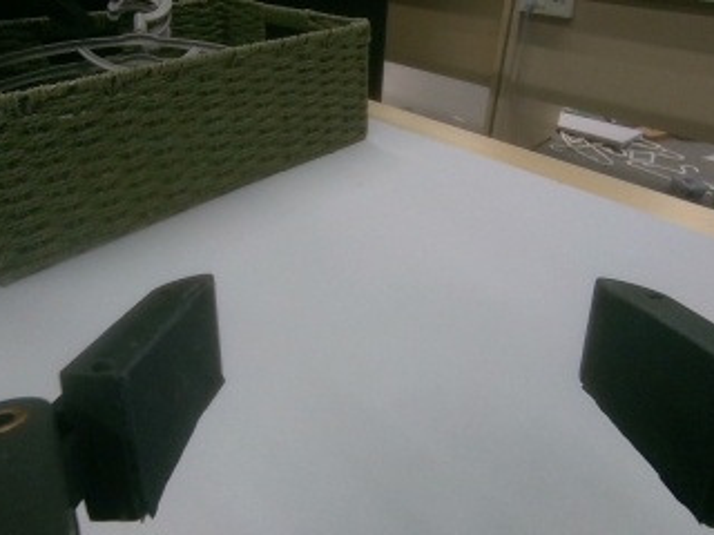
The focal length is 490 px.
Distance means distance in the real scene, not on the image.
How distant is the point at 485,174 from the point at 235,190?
238mm

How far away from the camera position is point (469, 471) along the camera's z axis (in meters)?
0.23

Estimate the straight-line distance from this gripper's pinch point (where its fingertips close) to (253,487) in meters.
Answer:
0.15

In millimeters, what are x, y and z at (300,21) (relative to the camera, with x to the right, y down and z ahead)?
(-63, -275, 539)

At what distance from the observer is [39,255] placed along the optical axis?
340mm

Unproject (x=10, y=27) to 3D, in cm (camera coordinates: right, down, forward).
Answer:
(-34.6, -23.9, 47.9)

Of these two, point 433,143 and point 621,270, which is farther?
point 433,143

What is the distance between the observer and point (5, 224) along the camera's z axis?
31.8 cm

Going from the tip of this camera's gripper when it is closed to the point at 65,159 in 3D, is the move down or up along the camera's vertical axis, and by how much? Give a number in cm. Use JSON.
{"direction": "up", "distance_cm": 8.2}

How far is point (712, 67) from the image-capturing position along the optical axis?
1.32 metres

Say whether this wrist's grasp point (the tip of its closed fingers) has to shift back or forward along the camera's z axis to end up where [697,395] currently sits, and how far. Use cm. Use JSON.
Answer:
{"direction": "back", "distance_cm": 3.9}

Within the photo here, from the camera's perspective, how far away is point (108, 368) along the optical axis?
0.07 meters

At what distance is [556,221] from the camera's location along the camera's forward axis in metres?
0.40

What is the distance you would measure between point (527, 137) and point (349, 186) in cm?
184.0

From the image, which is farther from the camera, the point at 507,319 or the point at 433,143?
the point at 433,143

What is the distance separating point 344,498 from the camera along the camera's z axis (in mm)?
215

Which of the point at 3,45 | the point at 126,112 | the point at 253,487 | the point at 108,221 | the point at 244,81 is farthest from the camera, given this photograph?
the point at 3,45

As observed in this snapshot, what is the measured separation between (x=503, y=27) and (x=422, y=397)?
1715 millimetres

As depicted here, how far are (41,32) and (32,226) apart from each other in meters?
0.29

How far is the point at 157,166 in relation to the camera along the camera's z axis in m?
0.38

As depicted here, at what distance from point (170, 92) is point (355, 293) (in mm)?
206

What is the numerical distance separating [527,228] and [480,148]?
0.20m

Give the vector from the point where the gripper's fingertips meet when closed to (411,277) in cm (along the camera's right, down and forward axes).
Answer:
(3.0, -0.1, 23.1)

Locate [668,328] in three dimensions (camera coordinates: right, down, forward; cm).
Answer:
(5.1, 1.0, 7.9)

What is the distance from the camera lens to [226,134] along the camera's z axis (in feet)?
1.35

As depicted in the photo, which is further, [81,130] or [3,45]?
[3,45]

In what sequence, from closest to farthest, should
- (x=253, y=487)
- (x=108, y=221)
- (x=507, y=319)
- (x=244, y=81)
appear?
(x=253, y=487), (x=507, y=319), (x=108, y=221), (x=244, y=81)
